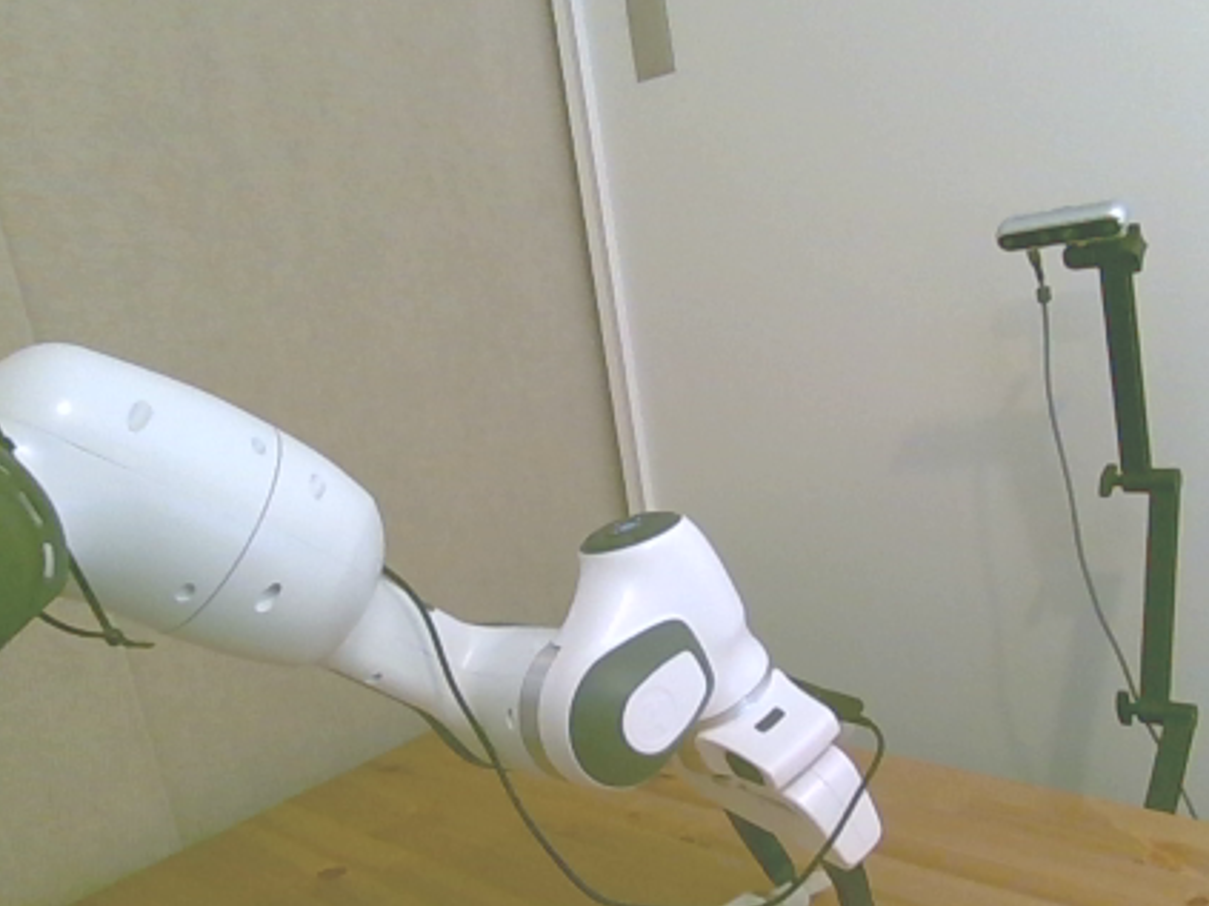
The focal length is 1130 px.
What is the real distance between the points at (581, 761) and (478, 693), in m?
0.099
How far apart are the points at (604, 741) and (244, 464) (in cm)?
25.6
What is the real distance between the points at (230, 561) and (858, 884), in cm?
49.4
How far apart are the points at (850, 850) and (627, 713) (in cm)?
18.6
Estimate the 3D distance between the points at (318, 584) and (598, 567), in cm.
20.8
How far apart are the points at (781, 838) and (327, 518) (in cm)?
48.6
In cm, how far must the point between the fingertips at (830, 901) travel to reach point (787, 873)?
4.3
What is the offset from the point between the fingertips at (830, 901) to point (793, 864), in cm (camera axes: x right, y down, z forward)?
-2.6, -2.1, 2.8
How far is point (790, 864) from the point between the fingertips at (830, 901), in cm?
4.4
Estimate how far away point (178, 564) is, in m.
0.485
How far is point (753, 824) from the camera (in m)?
0.861
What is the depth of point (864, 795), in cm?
73.2
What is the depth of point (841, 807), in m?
0.723
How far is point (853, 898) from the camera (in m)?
0.797
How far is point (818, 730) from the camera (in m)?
0.722
